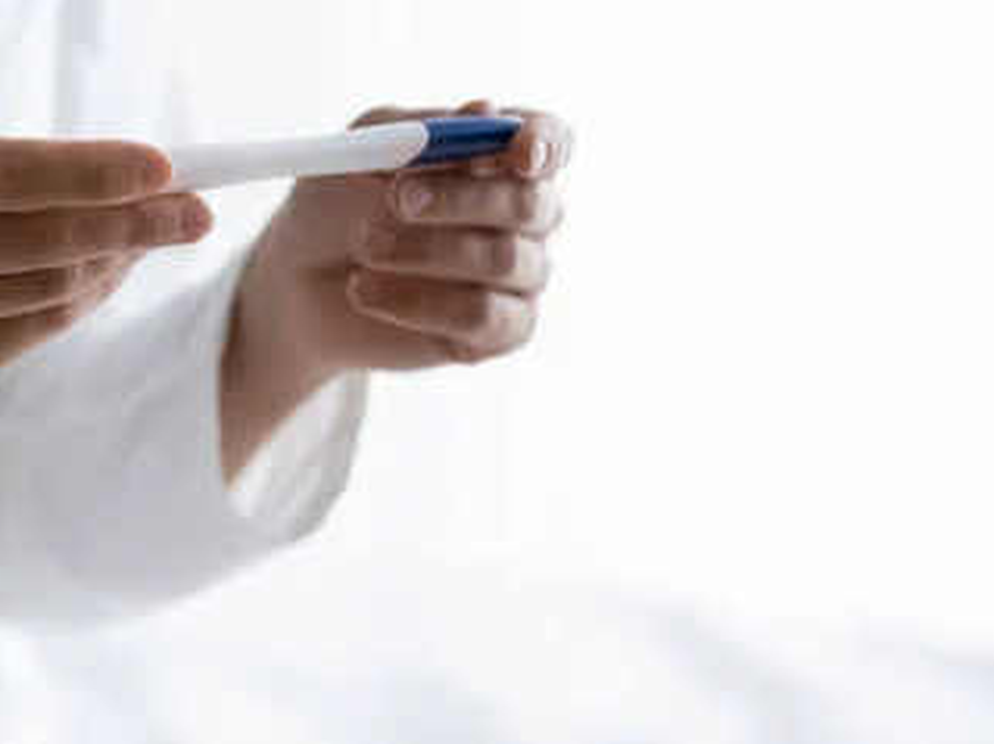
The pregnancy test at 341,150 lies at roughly 0.880 meters from the camera.
